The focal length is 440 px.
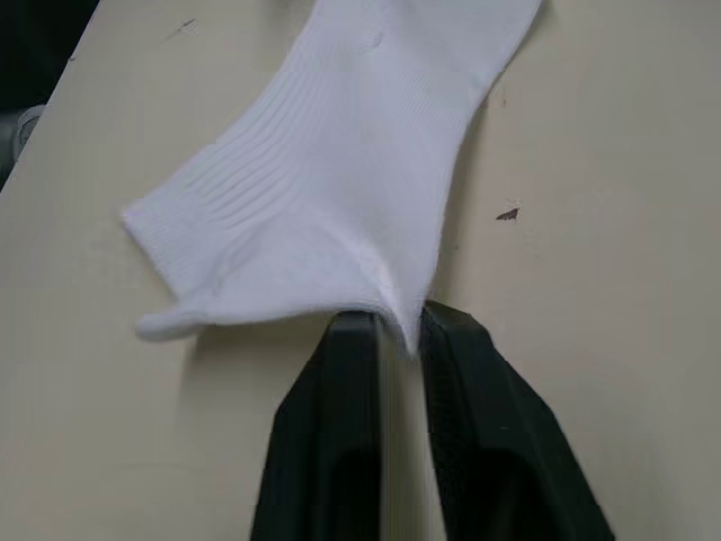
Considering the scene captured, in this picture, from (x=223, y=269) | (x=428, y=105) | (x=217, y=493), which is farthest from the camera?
(x=428, y=105)

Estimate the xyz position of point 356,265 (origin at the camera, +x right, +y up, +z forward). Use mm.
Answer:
(-1, 0, 107)

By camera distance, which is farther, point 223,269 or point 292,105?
point 292,105

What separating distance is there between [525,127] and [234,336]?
4.24 inches

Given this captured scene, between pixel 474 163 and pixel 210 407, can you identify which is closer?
pixel 210 407

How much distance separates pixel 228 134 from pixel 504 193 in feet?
0.297

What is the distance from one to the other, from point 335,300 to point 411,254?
0.024 metres

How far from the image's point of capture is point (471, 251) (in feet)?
0.384

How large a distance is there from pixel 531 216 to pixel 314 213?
0.060m

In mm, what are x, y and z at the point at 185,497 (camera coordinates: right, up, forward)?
(-38, -50, 96)

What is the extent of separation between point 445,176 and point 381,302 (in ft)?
0.155

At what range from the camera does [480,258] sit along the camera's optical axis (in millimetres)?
116

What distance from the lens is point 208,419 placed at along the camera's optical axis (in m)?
0.102

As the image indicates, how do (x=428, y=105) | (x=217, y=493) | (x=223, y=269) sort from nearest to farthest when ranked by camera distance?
(x=217, y=493) → (x=223, y=269) → (x=428, y=105)

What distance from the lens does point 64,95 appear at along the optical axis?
0.550ft

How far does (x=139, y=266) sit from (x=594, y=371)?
12.4cm

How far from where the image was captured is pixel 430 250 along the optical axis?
0.111 meters

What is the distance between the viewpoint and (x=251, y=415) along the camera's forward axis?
0.101 m

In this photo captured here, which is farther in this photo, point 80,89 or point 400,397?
point 80,89

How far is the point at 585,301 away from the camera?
0.111m

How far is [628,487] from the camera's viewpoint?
90 millimetres

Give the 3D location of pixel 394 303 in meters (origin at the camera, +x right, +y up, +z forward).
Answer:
(0.008, -0.008, 0.099)

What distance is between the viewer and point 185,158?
14.7 centimetres
